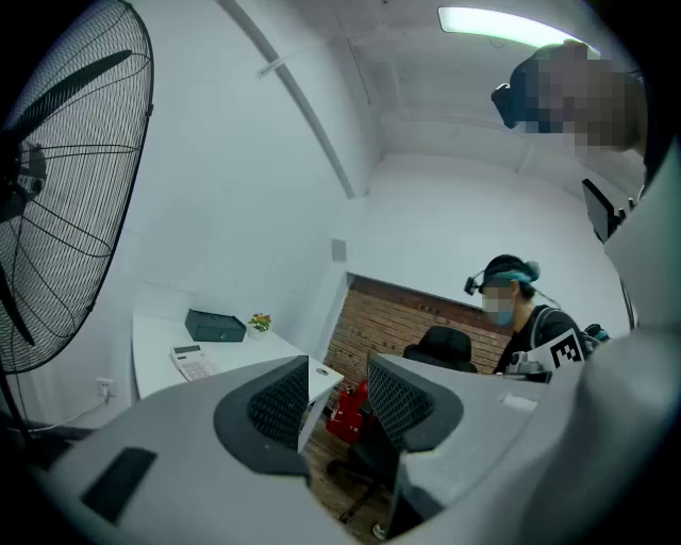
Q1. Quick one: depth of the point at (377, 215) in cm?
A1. 161

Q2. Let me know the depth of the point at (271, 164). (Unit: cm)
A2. 78

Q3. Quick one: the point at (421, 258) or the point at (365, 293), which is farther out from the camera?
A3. point at (365, 293)

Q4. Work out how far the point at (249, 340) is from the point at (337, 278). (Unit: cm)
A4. 96

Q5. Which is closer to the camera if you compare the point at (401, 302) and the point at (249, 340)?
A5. point at (249, 340)

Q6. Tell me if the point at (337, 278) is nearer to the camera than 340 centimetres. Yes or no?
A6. yes

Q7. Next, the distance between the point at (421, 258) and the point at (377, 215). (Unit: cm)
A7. 64

